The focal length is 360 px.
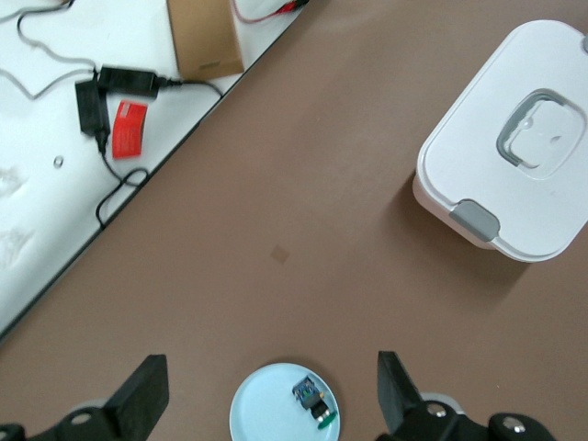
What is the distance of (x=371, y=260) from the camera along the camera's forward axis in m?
0.633

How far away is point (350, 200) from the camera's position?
0.650m

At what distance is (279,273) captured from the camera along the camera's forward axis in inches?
25.18

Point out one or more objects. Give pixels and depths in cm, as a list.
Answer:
- white lidded box (510, 147): 49.1 cm

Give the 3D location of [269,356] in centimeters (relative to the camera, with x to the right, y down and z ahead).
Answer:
(-4.8, 22.9, 62.0)

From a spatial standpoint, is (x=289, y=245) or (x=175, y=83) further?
(x=175, y=83)

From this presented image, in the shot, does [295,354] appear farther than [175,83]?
No

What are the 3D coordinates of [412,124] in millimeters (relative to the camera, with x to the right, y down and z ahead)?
(215, -187, 663)

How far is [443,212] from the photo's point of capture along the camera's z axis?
523 mm

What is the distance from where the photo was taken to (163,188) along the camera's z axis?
2.212 ft

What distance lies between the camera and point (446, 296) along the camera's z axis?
61.6 cm

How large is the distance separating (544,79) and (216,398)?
0.716m

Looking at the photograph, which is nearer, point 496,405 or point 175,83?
point 496,405

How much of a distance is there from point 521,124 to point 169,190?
0.589m

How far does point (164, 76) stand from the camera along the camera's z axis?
0.695 meters

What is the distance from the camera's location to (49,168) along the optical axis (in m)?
0.685

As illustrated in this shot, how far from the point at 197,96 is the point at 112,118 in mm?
172

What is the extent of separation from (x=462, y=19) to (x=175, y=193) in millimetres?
648
